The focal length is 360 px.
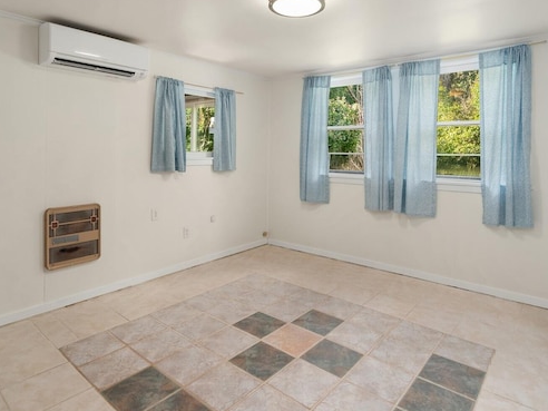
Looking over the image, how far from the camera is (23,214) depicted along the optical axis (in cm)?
301

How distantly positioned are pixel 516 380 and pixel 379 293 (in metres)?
1.50

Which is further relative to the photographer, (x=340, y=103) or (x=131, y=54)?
(x=340, y=103)

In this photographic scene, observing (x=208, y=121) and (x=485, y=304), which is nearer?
(x=485, y=304)

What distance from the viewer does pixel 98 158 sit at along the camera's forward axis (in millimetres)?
3464

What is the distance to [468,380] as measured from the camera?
220cm

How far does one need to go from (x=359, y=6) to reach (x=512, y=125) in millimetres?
1840

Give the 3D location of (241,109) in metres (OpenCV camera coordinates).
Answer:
(-0.44, -1.28, 4.91)

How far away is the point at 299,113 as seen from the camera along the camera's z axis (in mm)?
5014

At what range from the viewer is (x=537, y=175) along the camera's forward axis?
3.26 metres

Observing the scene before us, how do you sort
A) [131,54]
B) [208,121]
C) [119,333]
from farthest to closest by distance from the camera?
[208,121], [131,54], [119,333]

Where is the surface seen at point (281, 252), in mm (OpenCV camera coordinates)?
(105, 663, 5132)

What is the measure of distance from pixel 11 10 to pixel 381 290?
3969 mm

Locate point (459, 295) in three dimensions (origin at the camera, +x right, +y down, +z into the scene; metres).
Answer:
(1.85, 0.90, 3.58)

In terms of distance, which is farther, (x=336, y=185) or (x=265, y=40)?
(x=336, y=185)

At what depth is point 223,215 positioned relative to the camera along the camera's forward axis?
4.81 meters

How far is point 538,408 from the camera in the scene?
1954mm

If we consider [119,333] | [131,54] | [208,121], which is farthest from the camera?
[208,121]

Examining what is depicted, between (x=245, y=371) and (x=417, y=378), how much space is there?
107 cm

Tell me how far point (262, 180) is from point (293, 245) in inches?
41.3

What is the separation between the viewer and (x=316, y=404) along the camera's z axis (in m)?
1.99

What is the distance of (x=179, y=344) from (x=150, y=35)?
2688mm

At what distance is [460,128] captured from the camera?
3814 millimetres
